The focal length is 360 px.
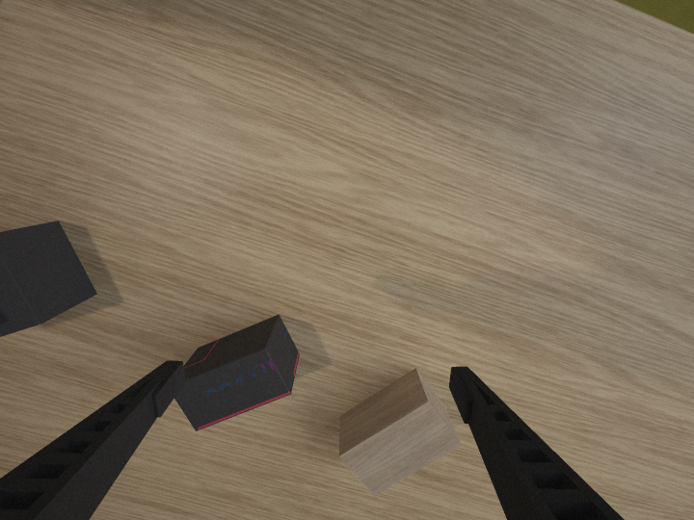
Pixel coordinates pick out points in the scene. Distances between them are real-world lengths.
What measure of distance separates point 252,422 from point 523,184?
0.33 meters

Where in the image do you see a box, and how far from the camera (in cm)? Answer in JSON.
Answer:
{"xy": [238, 373], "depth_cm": 26.5}

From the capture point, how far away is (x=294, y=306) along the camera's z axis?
317 millimetres

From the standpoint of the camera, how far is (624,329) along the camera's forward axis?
12.94 inches

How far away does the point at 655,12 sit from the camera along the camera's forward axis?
3.160 ft

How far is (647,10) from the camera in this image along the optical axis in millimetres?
962

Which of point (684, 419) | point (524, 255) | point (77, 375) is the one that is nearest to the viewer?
point (524, 255)

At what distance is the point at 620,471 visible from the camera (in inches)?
14.56

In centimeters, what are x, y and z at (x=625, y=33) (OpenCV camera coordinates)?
(20.5, -16.8, 26.7)

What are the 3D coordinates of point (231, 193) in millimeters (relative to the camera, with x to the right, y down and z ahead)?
(-93, -54, 291)

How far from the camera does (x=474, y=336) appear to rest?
32.8 cm

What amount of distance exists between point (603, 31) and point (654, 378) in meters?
0.31

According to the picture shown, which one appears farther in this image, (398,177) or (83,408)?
(83,408)

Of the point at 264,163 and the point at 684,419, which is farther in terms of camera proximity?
the point at 684,419

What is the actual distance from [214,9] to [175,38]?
0.04m

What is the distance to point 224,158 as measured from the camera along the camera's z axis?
0.933 feet

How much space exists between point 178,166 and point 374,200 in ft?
0.52

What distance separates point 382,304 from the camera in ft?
1.04

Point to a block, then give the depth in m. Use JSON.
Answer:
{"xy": [395, 432], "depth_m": 0.294}
